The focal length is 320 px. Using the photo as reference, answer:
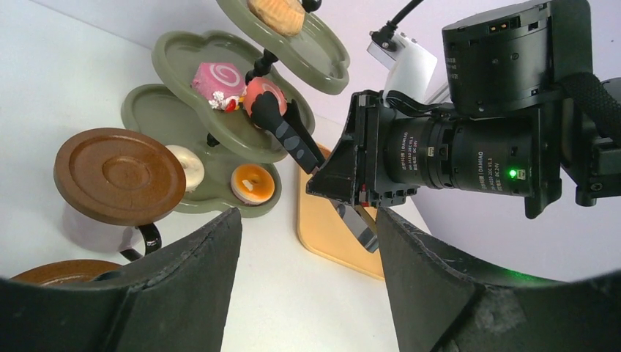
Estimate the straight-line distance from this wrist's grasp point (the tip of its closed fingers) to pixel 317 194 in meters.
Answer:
0.18

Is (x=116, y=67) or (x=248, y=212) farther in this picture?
(x=116, y=67)

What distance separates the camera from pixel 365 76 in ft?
2.68

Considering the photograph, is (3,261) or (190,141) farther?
(190,141)

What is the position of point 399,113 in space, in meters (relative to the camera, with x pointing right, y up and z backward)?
(0.074, 0.054, -0.265)

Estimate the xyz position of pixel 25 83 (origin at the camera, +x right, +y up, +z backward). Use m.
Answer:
(-0.366, 0.119, -0.398)

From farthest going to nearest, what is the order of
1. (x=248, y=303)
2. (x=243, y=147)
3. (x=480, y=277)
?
1. (x=248, y=303)
2. (x=243, y=147)
3. (x=480, y=277)

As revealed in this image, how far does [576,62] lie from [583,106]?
0.079 feet

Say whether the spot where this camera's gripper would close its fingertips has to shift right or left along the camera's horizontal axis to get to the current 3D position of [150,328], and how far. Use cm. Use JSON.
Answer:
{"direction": "left", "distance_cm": 3.2}

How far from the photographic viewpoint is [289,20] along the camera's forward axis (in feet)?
1.09

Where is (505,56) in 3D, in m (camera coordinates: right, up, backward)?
(0.105, 0.065, -0.169)

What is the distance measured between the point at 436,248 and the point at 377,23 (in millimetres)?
719

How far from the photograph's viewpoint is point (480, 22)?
170 millimetres

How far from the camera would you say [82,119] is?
0.42m

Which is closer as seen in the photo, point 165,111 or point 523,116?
point 523,116

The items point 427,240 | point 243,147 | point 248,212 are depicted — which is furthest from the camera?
point 248,212

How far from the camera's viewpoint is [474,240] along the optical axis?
0.81m

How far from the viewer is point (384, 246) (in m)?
0.13

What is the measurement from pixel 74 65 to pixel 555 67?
581mm

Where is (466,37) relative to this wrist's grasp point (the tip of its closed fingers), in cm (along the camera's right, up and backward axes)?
(8.8, 9.6, -2.5)

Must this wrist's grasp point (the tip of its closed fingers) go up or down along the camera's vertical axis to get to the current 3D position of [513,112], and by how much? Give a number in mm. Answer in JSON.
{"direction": "up", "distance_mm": 56}

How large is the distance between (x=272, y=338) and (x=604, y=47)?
0.89 meters

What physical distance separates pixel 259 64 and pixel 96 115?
0.24 metres

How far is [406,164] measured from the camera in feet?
0.81

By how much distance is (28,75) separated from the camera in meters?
0.41

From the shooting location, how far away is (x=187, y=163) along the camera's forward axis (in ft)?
1.44

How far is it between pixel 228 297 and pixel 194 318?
0.04 meters
